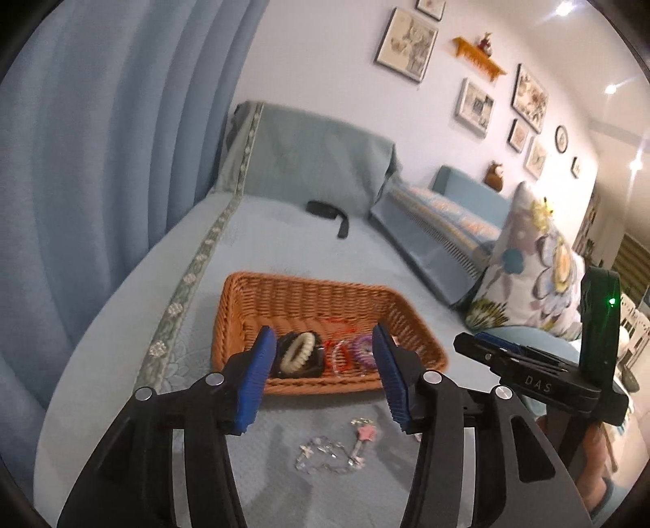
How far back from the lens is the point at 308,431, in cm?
22.9
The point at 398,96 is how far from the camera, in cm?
111.4
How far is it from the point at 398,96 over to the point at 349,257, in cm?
108.2
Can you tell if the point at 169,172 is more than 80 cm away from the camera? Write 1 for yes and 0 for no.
0
